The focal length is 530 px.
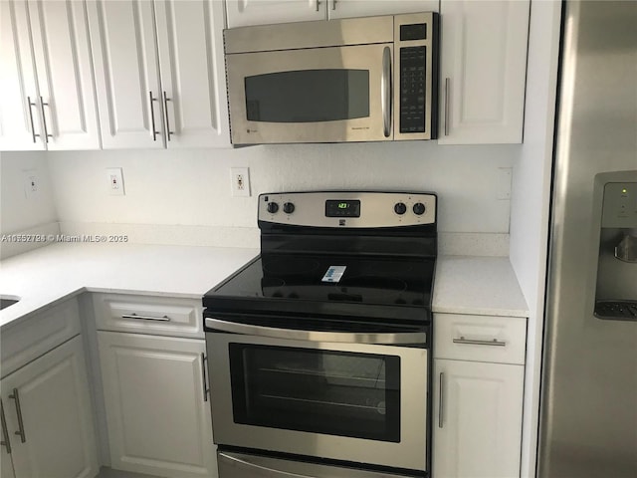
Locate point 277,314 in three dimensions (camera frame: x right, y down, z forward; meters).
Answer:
(-0.13, 0.24, 1.72)

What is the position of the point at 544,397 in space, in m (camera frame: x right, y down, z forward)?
(0.63, 0.44, 1.48)

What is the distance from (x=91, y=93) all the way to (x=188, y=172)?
1.70 feet

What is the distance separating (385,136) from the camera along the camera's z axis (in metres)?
1.80

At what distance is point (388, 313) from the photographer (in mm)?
1626

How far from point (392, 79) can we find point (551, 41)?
56 cm

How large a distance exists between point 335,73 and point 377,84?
0.15m

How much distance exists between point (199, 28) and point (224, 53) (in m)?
0.14

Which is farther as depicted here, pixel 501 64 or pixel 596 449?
pixel 501 64

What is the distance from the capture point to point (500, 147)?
2074 mm

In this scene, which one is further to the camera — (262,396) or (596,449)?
(262,396)

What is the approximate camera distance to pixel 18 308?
177cm

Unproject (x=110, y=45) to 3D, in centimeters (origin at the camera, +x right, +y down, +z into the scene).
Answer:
(-79, -74, 204)

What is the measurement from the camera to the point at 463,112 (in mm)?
1787

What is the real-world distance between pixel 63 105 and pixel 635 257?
208 centimetres

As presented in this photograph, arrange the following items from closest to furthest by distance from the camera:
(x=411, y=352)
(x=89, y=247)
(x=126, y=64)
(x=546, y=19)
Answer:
(x=546, y=19) < (x=411, y=352) < (x=126, y=64) < (x=89, y=247)

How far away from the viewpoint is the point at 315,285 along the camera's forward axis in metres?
1.86

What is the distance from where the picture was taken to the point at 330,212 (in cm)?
218

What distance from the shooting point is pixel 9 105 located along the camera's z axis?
2.20 m

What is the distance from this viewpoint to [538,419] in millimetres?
1514

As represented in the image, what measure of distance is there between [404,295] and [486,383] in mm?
369

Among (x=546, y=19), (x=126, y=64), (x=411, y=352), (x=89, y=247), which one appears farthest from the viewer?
(x=89, y=247)

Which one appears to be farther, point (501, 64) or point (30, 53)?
point (30, 53)
